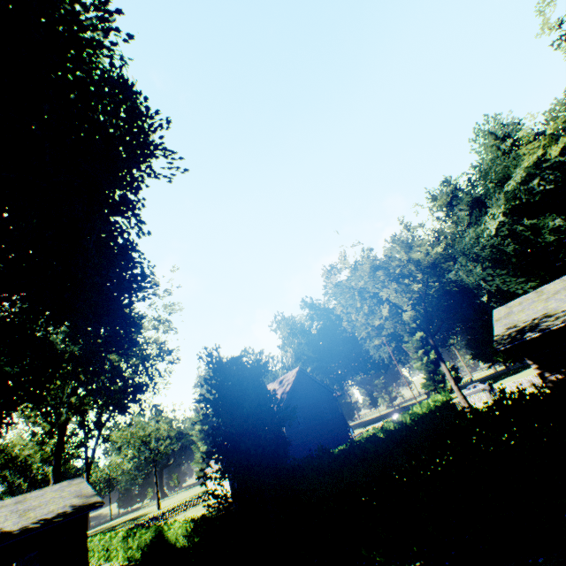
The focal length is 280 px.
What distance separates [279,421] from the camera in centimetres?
1205

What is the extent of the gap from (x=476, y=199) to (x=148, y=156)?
6092 centimetres

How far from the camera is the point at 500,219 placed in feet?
148

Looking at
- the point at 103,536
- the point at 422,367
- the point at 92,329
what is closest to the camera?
the point at 92,329

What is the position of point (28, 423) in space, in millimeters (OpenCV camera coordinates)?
(-22714, 12522, 25281)

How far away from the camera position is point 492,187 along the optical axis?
48.2 meters

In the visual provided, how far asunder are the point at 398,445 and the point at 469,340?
248 ft

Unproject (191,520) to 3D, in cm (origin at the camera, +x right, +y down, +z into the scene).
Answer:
(-570, 1478, 1761)

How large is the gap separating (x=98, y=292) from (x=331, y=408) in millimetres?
32287

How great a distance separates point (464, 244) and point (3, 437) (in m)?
57.2

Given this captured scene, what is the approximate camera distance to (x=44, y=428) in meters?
23.8

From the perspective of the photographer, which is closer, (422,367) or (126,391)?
(126,391)

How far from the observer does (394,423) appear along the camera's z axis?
928 inches

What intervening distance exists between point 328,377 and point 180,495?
54.6 metres

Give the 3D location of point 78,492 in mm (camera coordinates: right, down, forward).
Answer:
(-12999, 13280, 17969)

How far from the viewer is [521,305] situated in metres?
16.7

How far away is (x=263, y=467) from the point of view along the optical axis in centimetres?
1048

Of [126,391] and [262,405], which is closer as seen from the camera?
[262,405]

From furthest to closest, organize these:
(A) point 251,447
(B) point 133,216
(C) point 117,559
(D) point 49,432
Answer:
(D) point 49,432 → (C) point 117,559 → (A) point 251,447 → (B) point 133,216

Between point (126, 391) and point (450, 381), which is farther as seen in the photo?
point (126, 391)

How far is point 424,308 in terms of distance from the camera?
111 ft

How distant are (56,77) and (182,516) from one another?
45847 mm

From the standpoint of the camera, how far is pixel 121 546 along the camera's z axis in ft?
77.2
